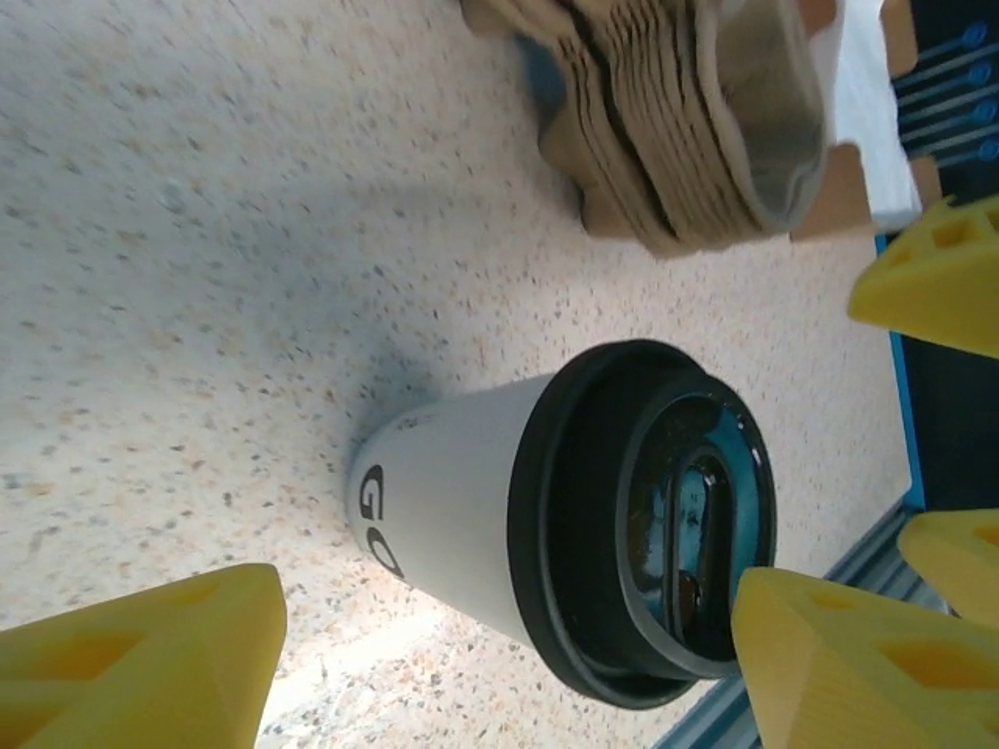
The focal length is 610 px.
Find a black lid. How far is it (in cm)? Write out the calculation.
Position in the image: (643, 482)
Opposite edges: (641, 340), (641, 707)
Span in the image = 707 - 340 = 367 px
True span ≈ 8.4 cm
Depth = focal length × true span / span in the image = 610 × 8.4 / 367 = 14.0 cm
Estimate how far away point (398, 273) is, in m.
0.237
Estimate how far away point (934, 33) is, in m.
0.602
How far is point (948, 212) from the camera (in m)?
0.175
